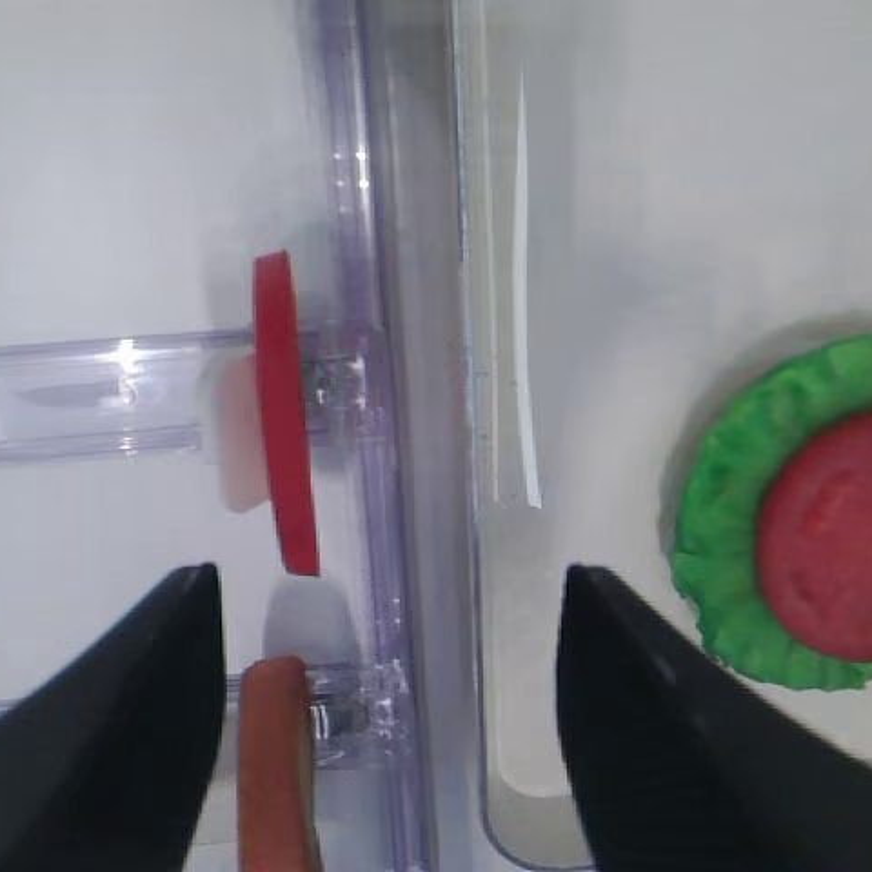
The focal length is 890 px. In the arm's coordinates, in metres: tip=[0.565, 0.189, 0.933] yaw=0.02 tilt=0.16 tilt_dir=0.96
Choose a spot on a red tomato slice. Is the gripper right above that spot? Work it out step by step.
Red tomato slice: pixel (863, 516)
Spot straight below the gripper: (339, 369)
Gap right in the picture ≈ 0.152 m
Gap up in the picture ≈ -0.043 m
Picture right, in the arm's axes = (cos(yaw), sin(yaw)) = (cos(0.02), sin(0.02)) = (1.000, 0.020)
Picture up, in the arm's axes = (-sin(yaw), cos(yaw)) = (-0.020, 1.000)
Move = gap right * picture right + gap up * picture up = 0.152 * (1.000, 0.020) + (-0.043) * (-0.020, 1.000) = (0.153, -0.040) m
New position = tip + move = (0.565, 0.189) + (0.153, -0.040) = (0.718, 0.149) m
Distance to move = sqrt(0.153^2 + (-0.040)^2) = 0.158 m
Lined up (within 0.02 m)? 0.158 >= 0.02, so no
